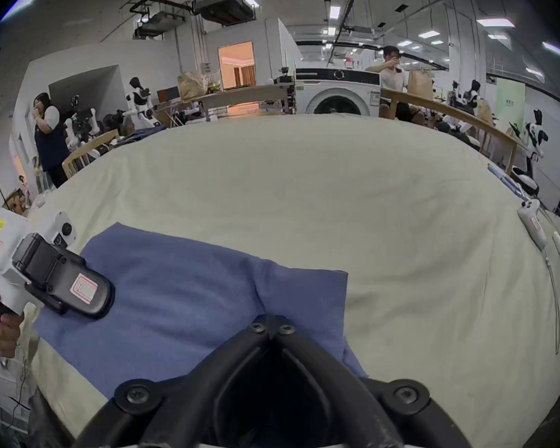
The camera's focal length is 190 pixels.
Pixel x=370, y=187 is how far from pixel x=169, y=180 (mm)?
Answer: Around 326 millimetres.
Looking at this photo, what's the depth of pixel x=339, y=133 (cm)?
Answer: Somewhere near 48.2 centimetres.
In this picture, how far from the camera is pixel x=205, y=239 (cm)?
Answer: Somewhere near 17.9 centimetres.
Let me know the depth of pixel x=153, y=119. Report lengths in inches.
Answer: Depth: 112.0 inches.
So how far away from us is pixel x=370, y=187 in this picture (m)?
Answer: Maybe 0.241 metres.
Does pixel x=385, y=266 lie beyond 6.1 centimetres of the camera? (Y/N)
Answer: Y
